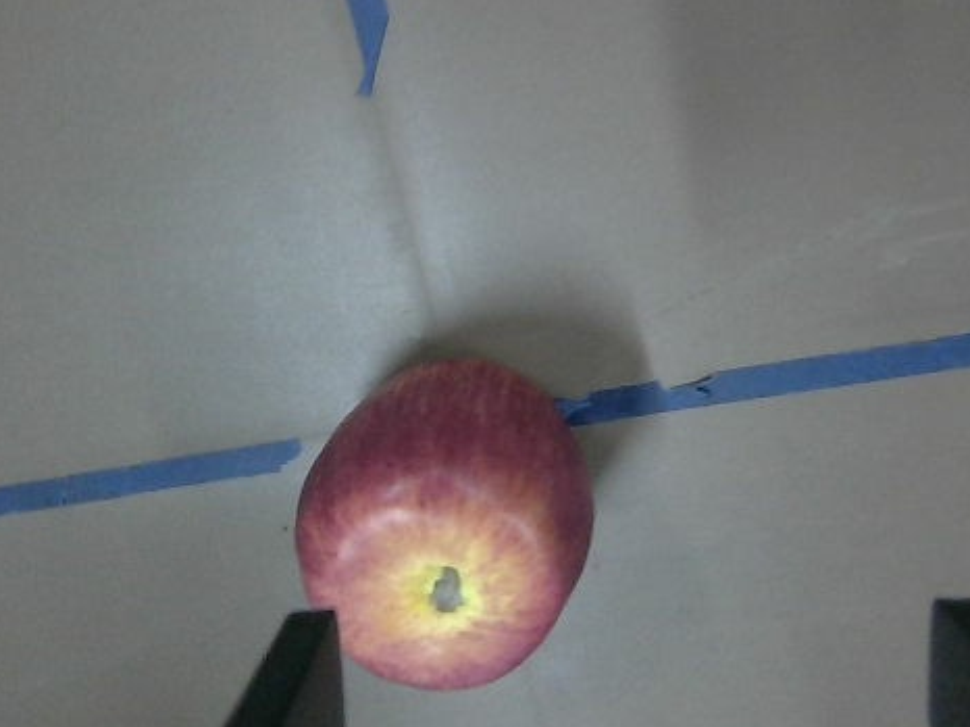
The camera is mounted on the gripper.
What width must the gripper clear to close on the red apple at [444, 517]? Best guess: 7.0 centimeters.
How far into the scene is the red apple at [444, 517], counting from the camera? That's 22.7 centimeters.
